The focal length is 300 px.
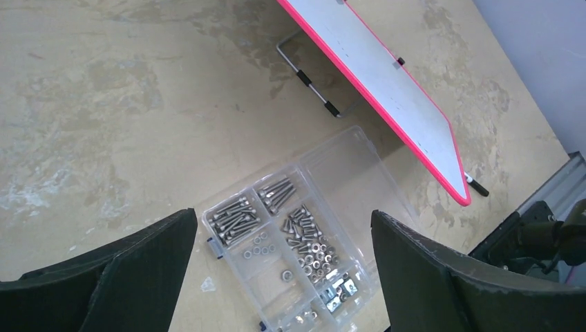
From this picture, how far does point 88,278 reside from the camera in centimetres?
7.2

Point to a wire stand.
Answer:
[303,77]

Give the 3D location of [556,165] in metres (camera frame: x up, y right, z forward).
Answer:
(0.006, 0.554, 0.628)

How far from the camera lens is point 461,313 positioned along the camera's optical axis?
0.07 metres

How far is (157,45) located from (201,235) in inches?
10.33

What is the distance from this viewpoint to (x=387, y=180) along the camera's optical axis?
47.0 cm

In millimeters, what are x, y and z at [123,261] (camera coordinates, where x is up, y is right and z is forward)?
(-27, -51, 86)

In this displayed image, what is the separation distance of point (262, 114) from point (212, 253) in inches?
7.86

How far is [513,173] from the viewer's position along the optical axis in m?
0.58

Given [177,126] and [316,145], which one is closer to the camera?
[177,126]

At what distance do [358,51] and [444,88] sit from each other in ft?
1.03

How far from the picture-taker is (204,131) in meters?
0.39

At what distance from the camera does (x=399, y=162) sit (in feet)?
1.60

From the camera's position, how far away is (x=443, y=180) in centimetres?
27.0

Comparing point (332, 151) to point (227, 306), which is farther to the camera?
point (332, 151)

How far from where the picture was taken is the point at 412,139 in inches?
10.73

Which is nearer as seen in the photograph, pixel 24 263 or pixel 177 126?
pixel 24 263

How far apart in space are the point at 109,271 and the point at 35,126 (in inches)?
14.03
